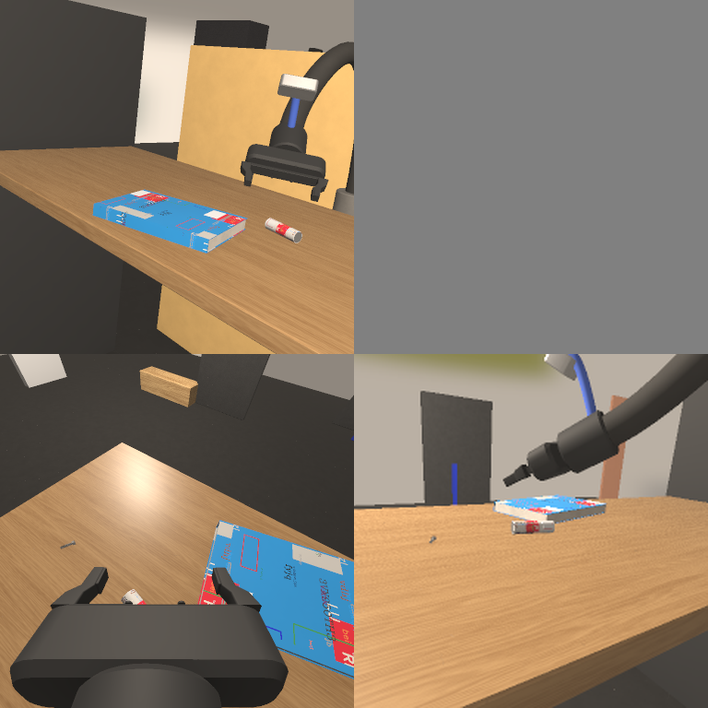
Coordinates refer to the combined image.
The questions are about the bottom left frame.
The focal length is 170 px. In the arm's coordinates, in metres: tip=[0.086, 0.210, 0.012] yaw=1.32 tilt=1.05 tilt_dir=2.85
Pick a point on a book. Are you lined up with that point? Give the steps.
Book: at (306, 602)
Where the gripper would land, going straight down: (159, 592)
Offset right in the picture ≈ 0.192 m
Offset up in the picture ≈ -0.015 m
Picture right, in the arm's axes = (cos(yaw), sin(yaw)) = (cos(1.32), sin(1.32)) = (0.248, 0.969)
Picture up, in the arm's axes = (-sin(yaw), cos(yaw)) = (-0.969, 0.248)
Move = offset right · picture right + offset up · picture up = 0.192 · (0.248, 0.969) + (-0.015) · (-0.969, 0.248) = (0.062, 0.182) m
Target = tip + move = (0.086, 0.210) + (0.062, 0.182) = (0.148, 0.392) m
Distance to move = √(0.062² + 0.182²) = 0.192 m
Lined up (within 0.02 m)? 0.192 ≥ 0.02, so no
